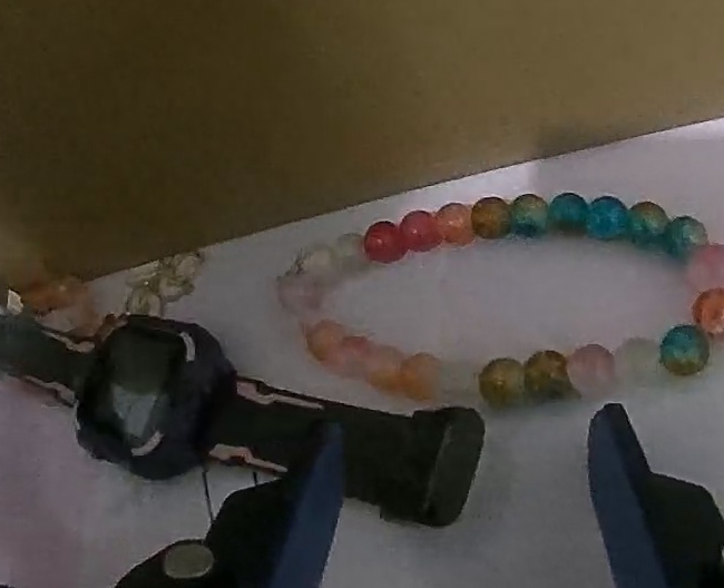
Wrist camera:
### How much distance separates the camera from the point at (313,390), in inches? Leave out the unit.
6.5

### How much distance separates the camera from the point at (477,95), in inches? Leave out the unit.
5.8

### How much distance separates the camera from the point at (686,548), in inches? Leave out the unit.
2.9

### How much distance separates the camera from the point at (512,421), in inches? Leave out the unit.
5.4

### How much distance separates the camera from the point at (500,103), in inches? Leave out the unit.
5.9

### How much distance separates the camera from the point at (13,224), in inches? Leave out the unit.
8.2

